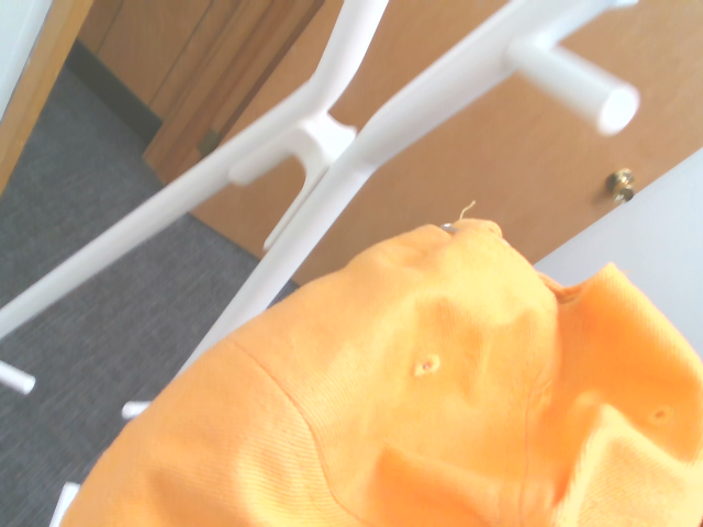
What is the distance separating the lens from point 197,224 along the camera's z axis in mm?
1940

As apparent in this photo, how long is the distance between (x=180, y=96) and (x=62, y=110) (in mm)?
328

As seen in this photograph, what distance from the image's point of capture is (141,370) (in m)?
1.599

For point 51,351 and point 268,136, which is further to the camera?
point 51,351

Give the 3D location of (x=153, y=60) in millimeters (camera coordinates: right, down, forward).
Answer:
(-538, -530, 1809)

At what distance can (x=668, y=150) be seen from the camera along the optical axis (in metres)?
1.619

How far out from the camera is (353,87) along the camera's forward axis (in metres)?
1.608

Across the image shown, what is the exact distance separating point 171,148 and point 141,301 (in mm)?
459

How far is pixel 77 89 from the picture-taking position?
1919 millimetres

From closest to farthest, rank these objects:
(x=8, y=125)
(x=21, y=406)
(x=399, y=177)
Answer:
1. (x=8, y=125)
2. (x=21, y=406)
3. (x=399, y=177)

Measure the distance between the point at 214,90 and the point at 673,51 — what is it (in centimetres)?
108.6

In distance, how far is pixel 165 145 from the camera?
1878mm

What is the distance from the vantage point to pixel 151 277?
1.745 meters

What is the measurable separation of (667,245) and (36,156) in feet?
5.332

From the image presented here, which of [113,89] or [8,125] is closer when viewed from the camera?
[8,125]

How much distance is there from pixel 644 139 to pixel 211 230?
118.8 cm

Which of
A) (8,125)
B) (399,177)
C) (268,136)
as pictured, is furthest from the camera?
(399,177)

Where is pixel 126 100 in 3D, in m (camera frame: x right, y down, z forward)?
(-0.649, -0.451, 1.926)

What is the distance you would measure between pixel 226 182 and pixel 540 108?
1370 mm

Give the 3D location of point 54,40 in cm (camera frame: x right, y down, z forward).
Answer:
(-30.0, -21.9, 67.6)

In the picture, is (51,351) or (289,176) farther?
(289,176)

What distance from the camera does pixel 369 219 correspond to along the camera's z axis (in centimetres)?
185.8

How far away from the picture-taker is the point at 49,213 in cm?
164.5
